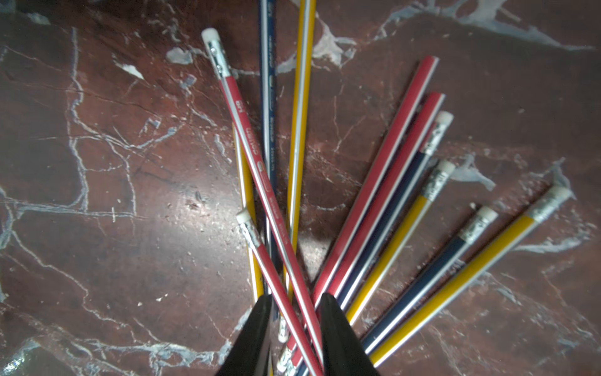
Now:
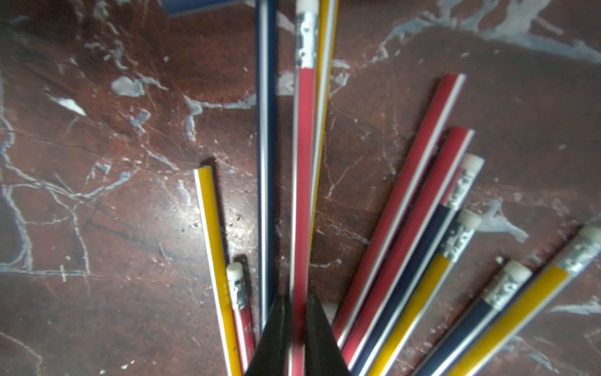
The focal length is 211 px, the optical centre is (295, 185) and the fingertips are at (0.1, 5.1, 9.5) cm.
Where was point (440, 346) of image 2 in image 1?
[420, 277]
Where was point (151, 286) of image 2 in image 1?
[187, 226]
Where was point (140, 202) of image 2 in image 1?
[182, 153]
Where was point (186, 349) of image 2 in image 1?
[213, 283]
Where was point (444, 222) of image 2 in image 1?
[421, 165]
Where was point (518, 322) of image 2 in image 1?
[489, 260]
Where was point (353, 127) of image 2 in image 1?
[358, 92]
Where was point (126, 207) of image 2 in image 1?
[171, 157]
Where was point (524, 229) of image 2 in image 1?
[492, 179]
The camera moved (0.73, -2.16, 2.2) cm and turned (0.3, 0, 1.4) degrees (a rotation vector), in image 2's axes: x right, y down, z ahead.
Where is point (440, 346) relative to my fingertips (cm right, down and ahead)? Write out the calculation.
In image 1: (420, 277)
Lens distortion: small
With the camera's turn undone = (420, 277) rotated by (-0.3, 0, -1.4) degrees = (423, 275)
Parallax in y = 275 - 346 = -71 px
Pixels from centre = 275 - 185 = 90 px
Depth = (focal length * move down - pixels from centre * move ahead) / parallax = (211 * (-2.16) - 90 * 2.2) / (-71) = (-455.76 - 198) / (-71) = -653.76 / (-71) = 9.2 cm
Right of the camera ≈ 6.3 cm
Down from the camera ≈ 6.6 cm
Offset = (right, down, depth) - fingertips = (6.3, 6.6, 9.2) - (0.1, 5.1, 9.5) = (6.2, 1.5, -0.3) cm
Between the fingers? no
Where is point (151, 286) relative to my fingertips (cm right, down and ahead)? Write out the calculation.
In image 1: (187, 226)
Lens distortion: small
With the camera's turn undone = (187, 226) rotated by (-0.3, 0, -1.4) degrees = (188, 230)
Parallax in y = 230 - 286 = -56 px
Pixels from centre = 230 - 185 = 45 px
Depth = (focal length * move down - pixels from centre * move ahead) / parallax = (211 * (-2.16) - 45 * 2.2) / (-56) = (-455.76 - 99) / (-56) = -554.76 / (-56) = 9.9 cm
Right of the camera ≈ -6.8 cm
Down from the camera ≈ 4.4 cm
Offset = (right, down, depth) - fingertips = (-6.8, 4.4, 9.9) - (0.1, 5.1, 9.5) = (-6.9, -0.7, 0.4) cm
Between the fingers? no
